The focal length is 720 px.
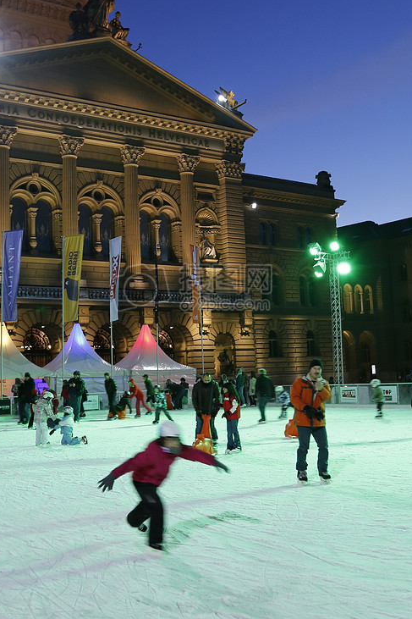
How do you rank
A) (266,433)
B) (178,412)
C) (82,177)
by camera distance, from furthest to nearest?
(82,177)
(178,412)
(266,433)

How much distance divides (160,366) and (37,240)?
1219cm

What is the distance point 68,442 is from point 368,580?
1264cm

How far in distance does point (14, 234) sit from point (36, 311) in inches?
319

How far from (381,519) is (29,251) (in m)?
34.5

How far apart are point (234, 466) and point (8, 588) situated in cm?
742

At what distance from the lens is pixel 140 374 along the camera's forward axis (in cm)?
3383

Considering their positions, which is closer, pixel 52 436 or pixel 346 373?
pixel 52 436

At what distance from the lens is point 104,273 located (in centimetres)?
4212

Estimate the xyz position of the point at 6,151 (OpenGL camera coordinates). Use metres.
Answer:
(-10.89, 8.58, -38.89)

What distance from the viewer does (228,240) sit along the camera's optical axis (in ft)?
152

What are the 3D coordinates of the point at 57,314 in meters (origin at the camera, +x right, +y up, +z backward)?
(-8.07, -0.27, -38.96)

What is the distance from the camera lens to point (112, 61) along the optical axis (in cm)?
4330

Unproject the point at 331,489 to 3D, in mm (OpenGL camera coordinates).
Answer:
(1713, -2463, -9991)

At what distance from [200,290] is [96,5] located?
1914cm

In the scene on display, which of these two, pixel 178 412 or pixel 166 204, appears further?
pixel 166 204

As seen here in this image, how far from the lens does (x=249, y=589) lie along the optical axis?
550 centimetres

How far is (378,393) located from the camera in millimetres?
24265

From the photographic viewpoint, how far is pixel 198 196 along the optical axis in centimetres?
4661

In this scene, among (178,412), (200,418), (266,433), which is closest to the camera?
(200,418)

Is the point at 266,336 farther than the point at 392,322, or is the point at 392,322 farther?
the point at 392,322

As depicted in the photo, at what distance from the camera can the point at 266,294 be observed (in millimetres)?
49743

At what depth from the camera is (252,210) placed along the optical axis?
51.2 metres
